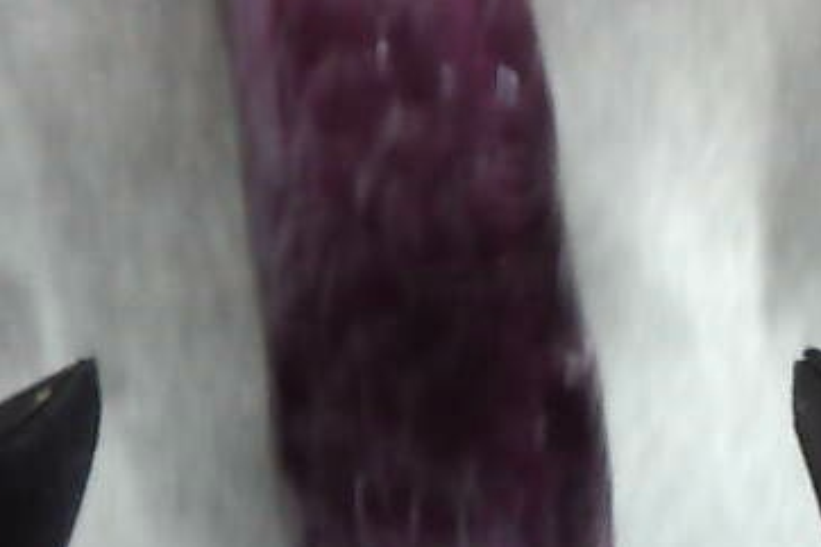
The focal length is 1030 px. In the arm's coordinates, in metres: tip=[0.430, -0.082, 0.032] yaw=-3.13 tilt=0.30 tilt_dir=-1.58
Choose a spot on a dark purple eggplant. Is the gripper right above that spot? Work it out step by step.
Dark purple eggplant: at (413, 318)
Going straight down, the gripper lands at: (449, 389)
Offset right in the image ≈ -0.004 m
Offset up in the image ≈ 0.013 m
Image right, in the arm's axes = (cos(yaw), sin(yaw)) = (cos(-3.13), sin(-3.13)) = (-1.000, -0.012)
Image up, in the arm's axes = (-sin(yaw), cos(yaw)) = (0.012, -1.000)
Move = offset right × image right + offset up × image up = -0.004 × (-1.000, -0.012) + 0.013 × (0.012, -1.000) = (0.004, -0.013) m
Goal = tip + move = (0.430, -0.082) + (0.004, -0.013) = (0.434, -0.095) m
Distance to move = √(0.004² + (-0.013)²) = 0.014 m
Lined up (within 0.02 m)? 0.014 < 0.02, so yes
